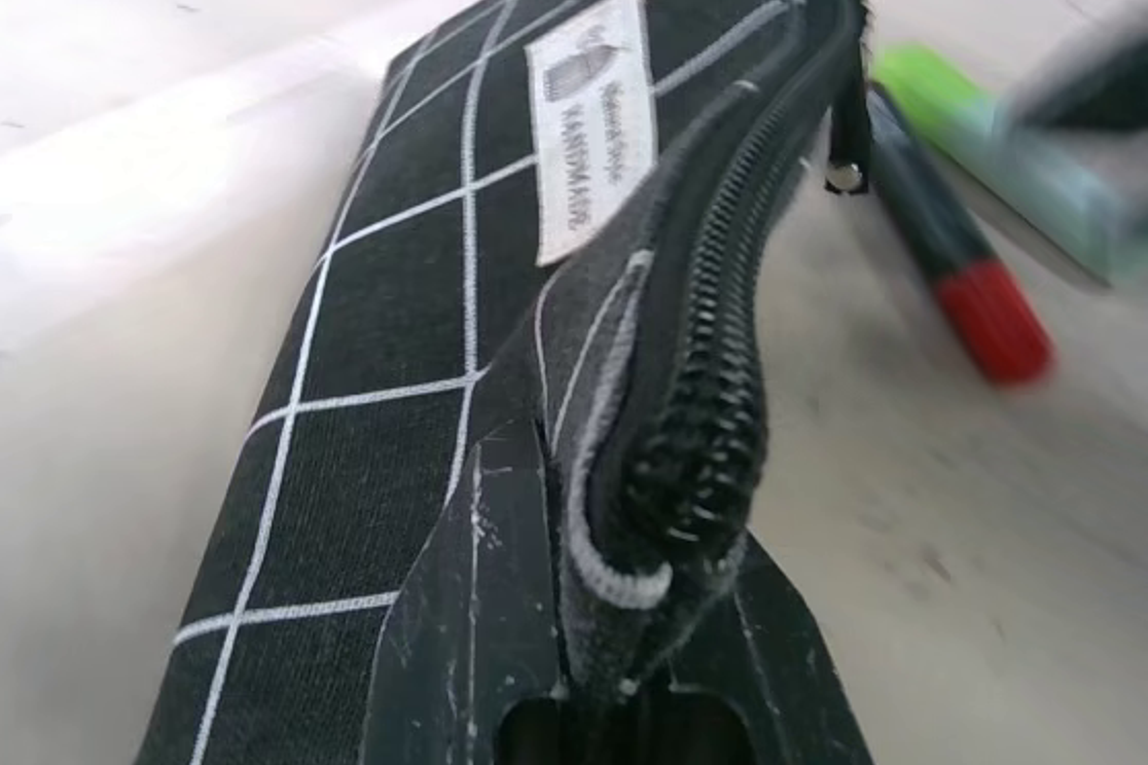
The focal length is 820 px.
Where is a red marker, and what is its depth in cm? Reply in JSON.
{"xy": [943, 253], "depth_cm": 21.0}
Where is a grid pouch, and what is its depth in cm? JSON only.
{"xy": [451, 356], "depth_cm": 13.1}
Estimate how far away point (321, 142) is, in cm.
22.3
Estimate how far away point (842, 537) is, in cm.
16.0
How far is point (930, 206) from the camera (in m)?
0.22
